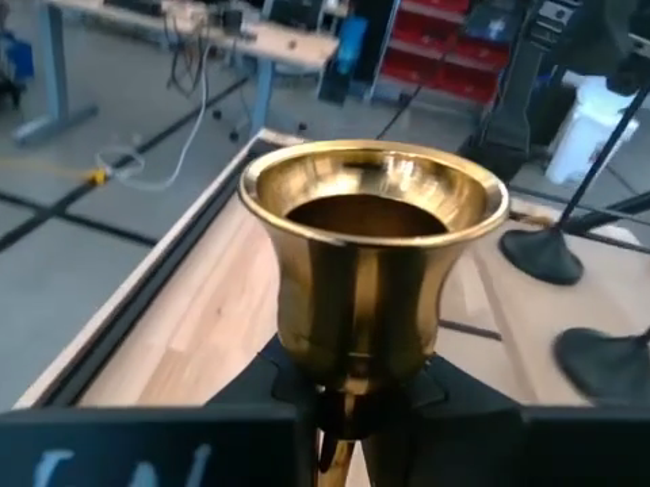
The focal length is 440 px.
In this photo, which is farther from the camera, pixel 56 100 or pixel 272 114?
pixel 272 114

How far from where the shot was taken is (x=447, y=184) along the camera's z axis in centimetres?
9.0

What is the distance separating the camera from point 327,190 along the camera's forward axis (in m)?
0.095

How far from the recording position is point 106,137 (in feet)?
8.812

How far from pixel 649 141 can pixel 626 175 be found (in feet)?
4.645

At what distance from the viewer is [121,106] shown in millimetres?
3134

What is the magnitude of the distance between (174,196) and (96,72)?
2073 millimetres

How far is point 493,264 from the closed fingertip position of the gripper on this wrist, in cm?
28.4

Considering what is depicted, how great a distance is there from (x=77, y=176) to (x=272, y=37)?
1.254m

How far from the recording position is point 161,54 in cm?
441.1

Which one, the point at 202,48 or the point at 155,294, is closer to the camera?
the point at 155,294

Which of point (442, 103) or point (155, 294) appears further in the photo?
point (442, 103)

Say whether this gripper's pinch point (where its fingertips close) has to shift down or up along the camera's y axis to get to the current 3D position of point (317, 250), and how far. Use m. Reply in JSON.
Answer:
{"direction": "up", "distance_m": 0.019}

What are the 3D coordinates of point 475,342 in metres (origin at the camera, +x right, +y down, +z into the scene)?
(0.104, 0.069, 0.310)

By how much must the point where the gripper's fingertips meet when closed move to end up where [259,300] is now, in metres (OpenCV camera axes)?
(-0.076, 0.043, 0.369)

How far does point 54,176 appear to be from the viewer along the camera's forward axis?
2192mm

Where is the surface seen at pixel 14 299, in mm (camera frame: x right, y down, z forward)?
(-1112, 201, 1485)

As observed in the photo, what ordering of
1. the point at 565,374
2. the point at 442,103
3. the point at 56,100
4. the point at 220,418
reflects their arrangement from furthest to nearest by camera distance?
the point at 442,103
the point at 56,100
the point at 565,374
the point at 220,418

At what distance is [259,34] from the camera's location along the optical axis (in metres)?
2.173

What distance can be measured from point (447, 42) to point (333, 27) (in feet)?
3.888

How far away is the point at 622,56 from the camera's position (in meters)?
0.309

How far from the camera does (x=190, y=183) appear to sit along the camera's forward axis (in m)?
2.465

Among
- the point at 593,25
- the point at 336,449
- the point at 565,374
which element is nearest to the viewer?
the point at 336,449

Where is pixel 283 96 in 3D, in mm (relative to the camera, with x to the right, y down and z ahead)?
(-373, -1306, 3892)

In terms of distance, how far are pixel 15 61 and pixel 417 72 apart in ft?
11.881

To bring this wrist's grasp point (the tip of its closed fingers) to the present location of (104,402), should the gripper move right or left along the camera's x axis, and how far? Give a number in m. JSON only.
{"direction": "left", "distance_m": 0.178}

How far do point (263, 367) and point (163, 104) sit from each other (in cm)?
367.8
